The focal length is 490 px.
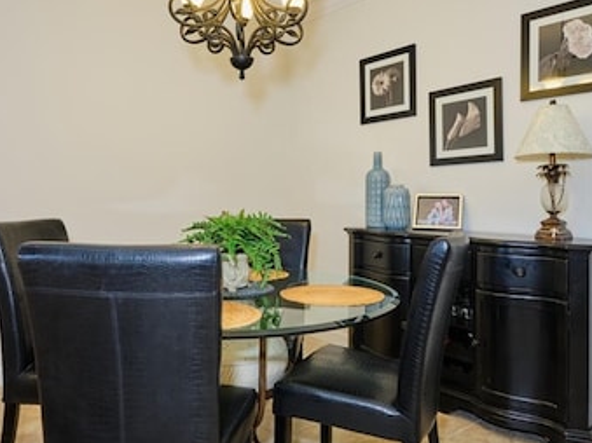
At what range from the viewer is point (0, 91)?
109 inches

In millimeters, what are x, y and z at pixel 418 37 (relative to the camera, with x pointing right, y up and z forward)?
(771, 1162, 3078)

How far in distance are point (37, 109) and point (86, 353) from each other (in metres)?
2.29

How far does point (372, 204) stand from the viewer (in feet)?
10.1

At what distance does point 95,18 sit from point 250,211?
167 cm

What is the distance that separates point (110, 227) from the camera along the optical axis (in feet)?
10.5

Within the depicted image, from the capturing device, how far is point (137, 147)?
10.8ft

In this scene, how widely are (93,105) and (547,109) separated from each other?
8.44 ft

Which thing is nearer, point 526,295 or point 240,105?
point 526,295

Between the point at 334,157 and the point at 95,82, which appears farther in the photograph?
the point at 334,157

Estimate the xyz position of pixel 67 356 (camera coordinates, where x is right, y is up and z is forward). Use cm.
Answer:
(-51, -30, 111)

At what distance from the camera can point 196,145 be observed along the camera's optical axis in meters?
3.57

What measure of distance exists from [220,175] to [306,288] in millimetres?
1897

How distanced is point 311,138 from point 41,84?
188 cm

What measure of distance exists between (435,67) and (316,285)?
66.7 inches

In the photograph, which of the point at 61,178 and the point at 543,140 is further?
the point at 61,178

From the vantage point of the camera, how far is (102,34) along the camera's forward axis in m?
3.11

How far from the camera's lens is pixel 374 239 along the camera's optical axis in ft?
9.44

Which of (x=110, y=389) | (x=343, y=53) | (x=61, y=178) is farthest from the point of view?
(x=343, y=53)

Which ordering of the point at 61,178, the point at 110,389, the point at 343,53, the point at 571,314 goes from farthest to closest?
the point at 343,53, the point at 61,178, the point at 571,314, the point at 110,389

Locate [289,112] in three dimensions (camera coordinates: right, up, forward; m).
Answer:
(-0.05, 0.89, 3.99)

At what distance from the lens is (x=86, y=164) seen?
10.1 ft

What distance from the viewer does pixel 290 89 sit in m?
3.97
